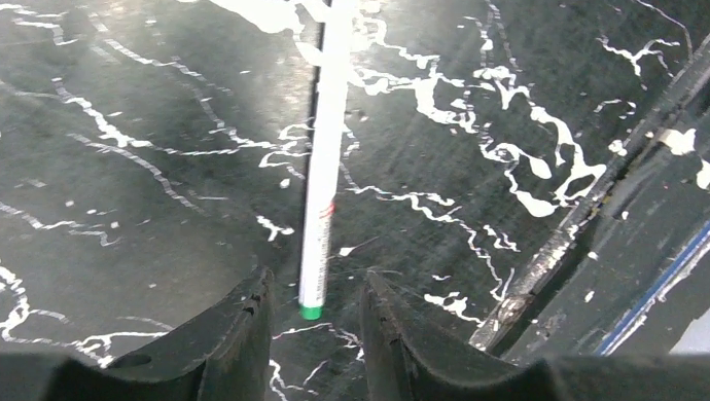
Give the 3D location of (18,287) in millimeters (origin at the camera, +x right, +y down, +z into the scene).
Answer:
(-126, 32, 155)

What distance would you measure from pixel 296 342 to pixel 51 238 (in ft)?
0.368

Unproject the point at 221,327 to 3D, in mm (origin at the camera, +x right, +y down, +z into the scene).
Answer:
(-28, 26, 90)

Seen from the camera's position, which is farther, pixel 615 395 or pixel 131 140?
pixel 131 140

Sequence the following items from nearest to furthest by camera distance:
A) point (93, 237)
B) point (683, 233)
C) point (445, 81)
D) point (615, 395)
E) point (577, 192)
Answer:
point (615, 395)
point (93, 237)
point (445, 81)
point (577, 192)
point (683, 233)

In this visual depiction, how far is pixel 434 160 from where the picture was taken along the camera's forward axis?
0.195 meters

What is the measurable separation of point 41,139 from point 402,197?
138 mm

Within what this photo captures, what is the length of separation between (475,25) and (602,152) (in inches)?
3.81

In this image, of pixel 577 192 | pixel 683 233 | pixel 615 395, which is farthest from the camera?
pixel 683 233

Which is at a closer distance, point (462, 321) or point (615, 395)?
point (615, 395)

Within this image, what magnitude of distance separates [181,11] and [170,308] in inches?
4.49

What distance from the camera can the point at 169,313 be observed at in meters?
0.179

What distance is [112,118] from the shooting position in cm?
14.6

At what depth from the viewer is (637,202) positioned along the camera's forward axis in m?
0.249

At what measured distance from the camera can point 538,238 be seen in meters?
0.232

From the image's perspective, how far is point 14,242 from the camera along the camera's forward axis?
14.9 centimetres

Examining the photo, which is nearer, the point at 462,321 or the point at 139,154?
the point at 139,154

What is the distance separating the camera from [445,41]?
17.7cm

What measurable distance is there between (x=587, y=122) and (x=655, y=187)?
71 mm

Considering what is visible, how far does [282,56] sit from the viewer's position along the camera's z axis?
15.8 cm

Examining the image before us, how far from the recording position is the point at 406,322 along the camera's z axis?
96mm

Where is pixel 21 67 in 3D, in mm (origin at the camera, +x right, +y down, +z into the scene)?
(-105, -42, 133)

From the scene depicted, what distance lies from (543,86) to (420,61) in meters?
0.061
